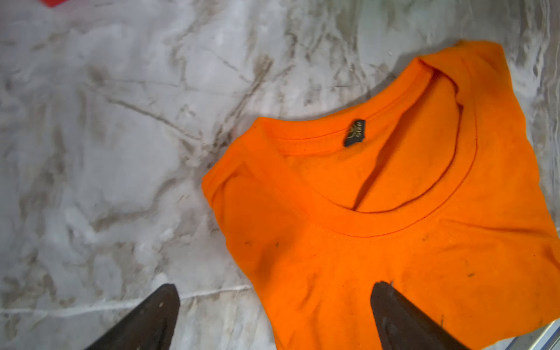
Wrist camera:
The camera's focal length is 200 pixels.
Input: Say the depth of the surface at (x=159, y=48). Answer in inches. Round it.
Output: 6in
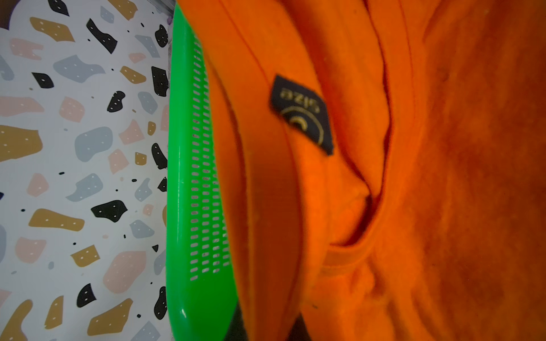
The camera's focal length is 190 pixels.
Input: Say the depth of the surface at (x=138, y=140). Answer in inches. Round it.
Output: 13in
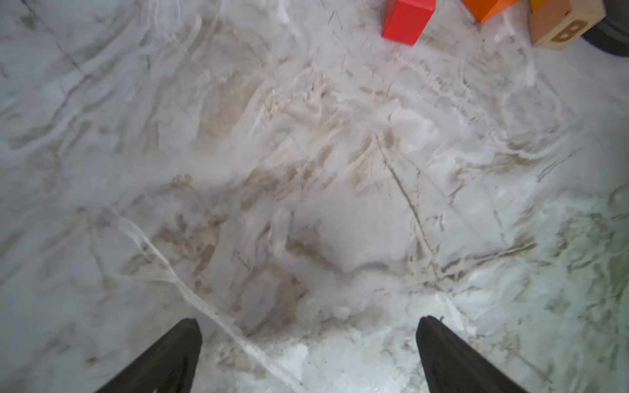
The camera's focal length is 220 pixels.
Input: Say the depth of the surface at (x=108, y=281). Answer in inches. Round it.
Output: 5in
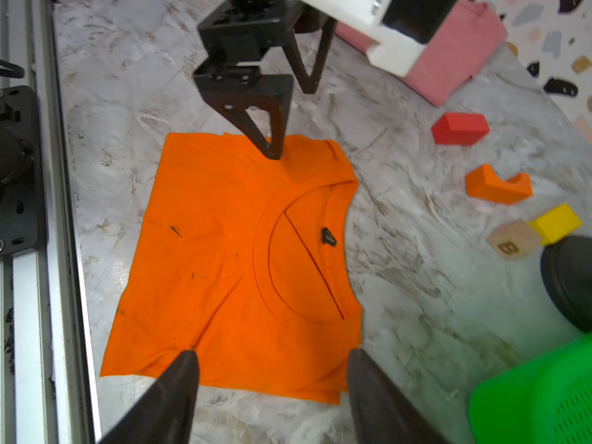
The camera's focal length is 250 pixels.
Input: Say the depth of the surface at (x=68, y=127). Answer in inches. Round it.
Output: 11in
